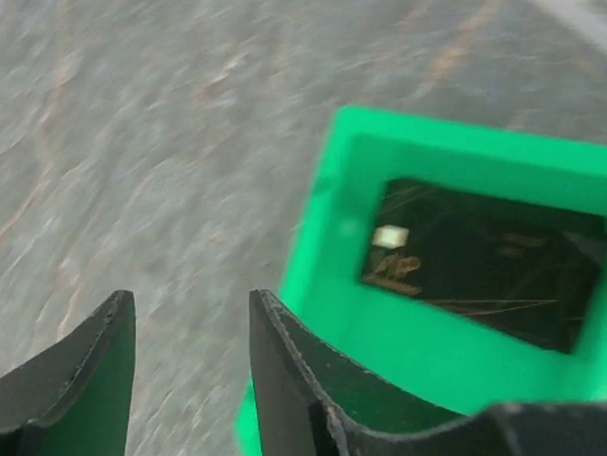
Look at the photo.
Which one is less deep in the scene, the spot at x=597, y=138 or the spot at x=551, y=152?
a) the spot at x=551, y=152
b) the spot at x=597, y=138
a
farther from camera: the spot at x=80, y=398 than the spot at x=140, y=279?
a) Yes
b) No
b
Depth comparison between the spot at x=226, y=255 and the spot at x=310, y=420: which is farther?
a) the spot at x=310, y=420
b) the spot at x=226, y=255
b
How far off is the spot at x=84, y=90 from whoever took this picture?
a) 0.40 m
b) 0.77 m
a
How far apart are the spot at x=140, y=279 and the spot at x=80, y=398 in real space, point to point?
a) 0.29 m
b) 0.11 m
c) 0.18 m
a
How much distance lies between the spot at x=84, y=90 and the spot at x=551, y=152, point to point?
a) 0.49 m
b) 0.31 m
c) 0.76 m
b
So how far is the spot at x=310, y=420 from the spot at x=597, y=138?
a) 0.42 m
b) 0.26 m
b
